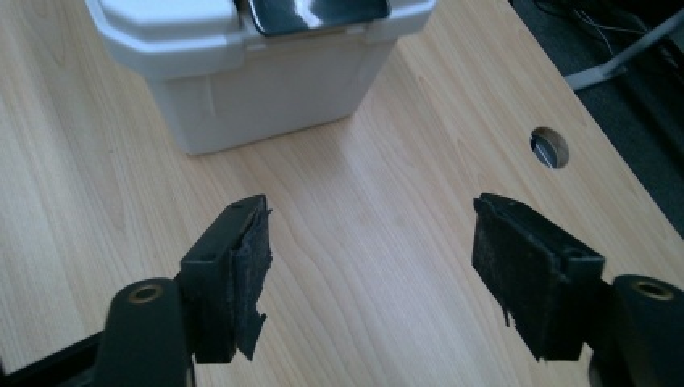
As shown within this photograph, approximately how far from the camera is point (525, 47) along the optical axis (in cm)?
41.4

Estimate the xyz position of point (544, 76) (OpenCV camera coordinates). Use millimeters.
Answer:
(236, -136, 405)

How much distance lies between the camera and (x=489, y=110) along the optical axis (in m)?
0.366

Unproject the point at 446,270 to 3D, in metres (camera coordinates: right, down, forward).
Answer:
(0.088, 0.065, 0.295)

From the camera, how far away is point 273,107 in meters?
0.240

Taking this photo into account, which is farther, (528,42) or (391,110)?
(528,42)

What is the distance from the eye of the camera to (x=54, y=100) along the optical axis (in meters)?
0.262

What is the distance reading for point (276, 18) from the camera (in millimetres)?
154

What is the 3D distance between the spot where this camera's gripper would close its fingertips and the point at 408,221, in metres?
0.195

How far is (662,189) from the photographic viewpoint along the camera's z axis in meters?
1.315

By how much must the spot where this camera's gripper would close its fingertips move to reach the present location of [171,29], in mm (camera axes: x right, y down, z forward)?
(-79, -74, 32)

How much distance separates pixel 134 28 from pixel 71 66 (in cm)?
18.8

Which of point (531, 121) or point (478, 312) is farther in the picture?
point (531, 121)

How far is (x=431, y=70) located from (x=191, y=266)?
353 mm

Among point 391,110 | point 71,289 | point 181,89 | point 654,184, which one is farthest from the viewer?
point 654,184

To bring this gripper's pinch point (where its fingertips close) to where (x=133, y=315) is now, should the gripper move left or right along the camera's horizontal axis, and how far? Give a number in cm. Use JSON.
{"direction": "left", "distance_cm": 4.3}

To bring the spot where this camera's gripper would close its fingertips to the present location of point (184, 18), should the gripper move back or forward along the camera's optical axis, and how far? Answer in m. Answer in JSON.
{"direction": "forward", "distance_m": 0.031}

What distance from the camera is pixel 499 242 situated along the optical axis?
83 mm

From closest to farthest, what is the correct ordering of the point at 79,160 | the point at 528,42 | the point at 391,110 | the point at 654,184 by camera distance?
1. the point at 79,160
2. the point at 391,110
3. the point at 528,42
4. the point at 654,184

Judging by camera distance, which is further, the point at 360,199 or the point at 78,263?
the point at 360,199

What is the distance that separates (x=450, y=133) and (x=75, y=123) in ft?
1.043

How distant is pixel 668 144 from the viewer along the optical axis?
4.621 feet

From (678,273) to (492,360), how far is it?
9.56 inches

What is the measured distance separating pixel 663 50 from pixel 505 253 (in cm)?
214.8

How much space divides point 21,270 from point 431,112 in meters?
0.343

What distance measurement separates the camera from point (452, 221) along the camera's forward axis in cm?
31.2

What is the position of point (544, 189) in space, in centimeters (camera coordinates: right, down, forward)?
(20.4, -0.4, 35.0)
